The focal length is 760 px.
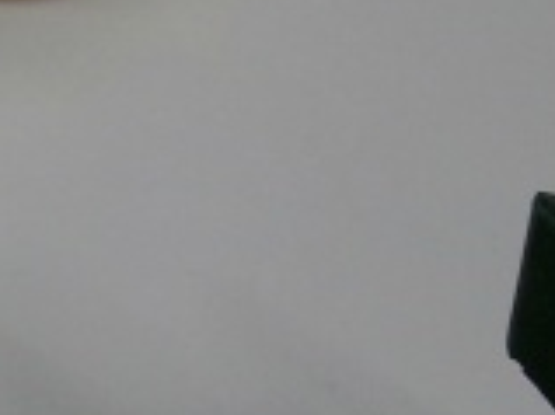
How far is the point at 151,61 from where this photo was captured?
10.88 inches

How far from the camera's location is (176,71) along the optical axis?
0.27 m

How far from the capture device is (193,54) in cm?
28.4

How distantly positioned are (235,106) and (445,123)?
0.07m

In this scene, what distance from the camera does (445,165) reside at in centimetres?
26.1

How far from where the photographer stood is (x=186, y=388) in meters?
0.19

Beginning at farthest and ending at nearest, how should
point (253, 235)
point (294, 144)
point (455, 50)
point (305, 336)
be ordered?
point (455, 50)
point (294, 144)
point (253, 235)
point (305, 336)

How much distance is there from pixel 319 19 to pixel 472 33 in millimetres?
63

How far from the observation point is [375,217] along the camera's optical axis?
0.24 metres

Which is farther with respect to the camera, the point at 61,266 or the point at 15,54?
the point at 15,54

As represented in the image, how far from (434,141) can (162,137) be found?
93 millimetres

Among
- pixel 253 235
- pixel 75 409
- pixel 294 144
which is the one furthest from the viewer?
pixel 294 144

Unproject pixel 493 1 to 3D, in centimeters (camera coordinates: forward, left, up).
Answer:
(34.4, -9.2, 8.9)

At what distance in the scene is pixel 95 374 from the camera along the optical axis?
0.18m

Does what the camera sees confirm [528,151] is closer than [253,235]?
No

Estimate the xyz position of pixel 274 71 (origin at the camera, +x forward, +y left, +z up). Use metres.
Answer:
(0.283, 0.002, 0.050)

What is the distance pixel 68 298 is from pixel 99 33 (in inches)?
4.97

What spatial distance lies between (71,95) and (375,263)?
0.383ft

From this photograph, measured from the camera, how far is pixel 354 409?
0.19m

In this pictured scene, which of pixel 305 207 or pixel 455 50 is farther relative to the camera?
pixel 455 50

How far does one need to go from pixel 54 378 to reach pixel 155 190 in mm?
71

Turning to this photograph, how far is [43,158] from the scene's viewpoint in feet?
0.76

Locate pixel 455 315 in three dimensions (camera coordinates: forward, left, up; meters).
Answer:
(0.217, -0.048, -0.030)
